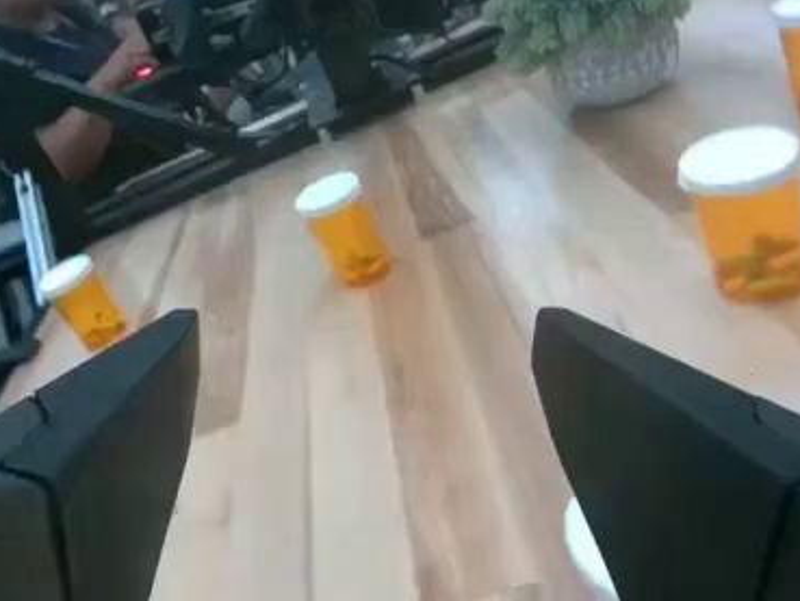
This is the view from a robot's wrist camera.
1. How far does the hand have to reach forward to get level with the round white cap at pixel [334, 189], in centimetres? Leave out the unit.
33.4
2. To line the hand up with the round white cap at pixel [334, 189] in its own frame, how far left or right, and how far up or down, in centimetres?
1.0 to the right; 8.8 down
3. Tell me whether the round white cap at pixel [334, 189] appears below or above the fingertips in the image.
above
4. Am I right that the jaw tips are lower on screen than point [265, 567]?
no
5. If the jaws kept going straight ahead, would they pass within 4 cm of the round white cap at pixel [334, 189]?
no
